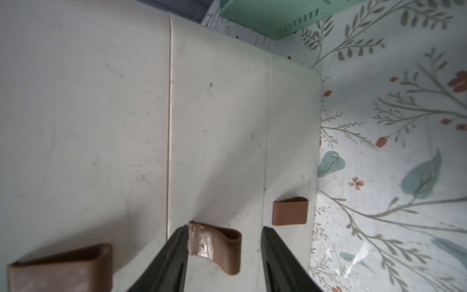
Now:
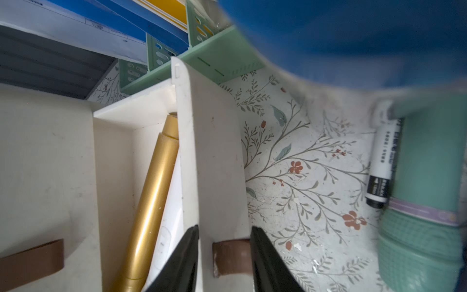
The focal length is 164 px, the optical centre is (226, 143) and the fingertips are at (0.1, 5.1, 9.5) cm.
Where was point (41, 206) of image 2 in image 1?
[85, 189]
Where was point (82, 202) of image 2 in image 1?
[144, 190]
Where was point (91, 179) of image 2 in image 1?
[160, 155]
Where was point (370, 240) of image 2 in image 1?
out of view
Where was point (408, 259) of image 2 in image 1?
out of view
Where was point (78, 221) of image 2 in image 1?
[137, 217]
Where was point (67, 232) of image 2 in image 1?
[122, 232]
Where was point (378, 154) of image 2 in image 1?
out of view
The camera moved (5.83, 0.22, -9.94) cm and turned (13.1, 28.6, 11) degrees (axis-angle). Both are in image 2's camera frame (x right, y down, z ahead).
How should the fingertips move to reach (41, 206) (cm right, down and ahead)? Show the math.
In image 1: (85, 189)
Lens distortion: small
Corrected for the turn = (85, 189) rotated by (-13.1, -28.6, -11) degrees = (-256, 417)
Parallax in x = -256 − 41 = -297 px
Pixels from centre = -256 − 226 = -482 px
Depth = (focal length × move right − pixels from centre × move ahead) ÷ parallax = (164 × 5.83 − (-482) × (-9.94)) ÷ (-297) = (956.12 − 4791.08) ÷ (-297) = -3834.96 ÷ (-297) = 12.9 cm
Right of the camera ≈ -14.7 cm
Down from the camera ≈ 4.7 cm
Offset = (right, down, depth) − fingertips = (-14.7, 4.7, 12.9) − (0.1, 5.1, 9.5) = (-14.8, -0.4, 3.4) cm
Between the fingers? no
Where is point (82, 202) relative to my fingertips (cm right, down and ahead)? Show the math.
In image 1: (144, 190)
Lens distortion: small
Corrected for the turn = (144, 190) rotated by (-13.1, -28.6, -11) degrees = (-13, 319)
Parallax in y = 319 − 202 = 117 px
Pixels from centre = 319 − 143 = 176 px
Depth = (focal length × move down − pixels from centre × move ahead) ÷ parallax = (164 × 0.22 − 176 × (-9.94)) ÷ 117 = (36.08 − (-1749.44)) ÷ 117 = 1785.52 ÷ 117 = 15.3 cm
Right of the camera ≈ -13.5 cm
Down from the camera ≈ 5.2 cm
Offset = (right, down, depth) − fingertips = (-13.5, 5.2, 15.3) − (0.1, 5.1, 9.5) = (-13.6, 0.1, 5.8) cm
Between the fingers? no
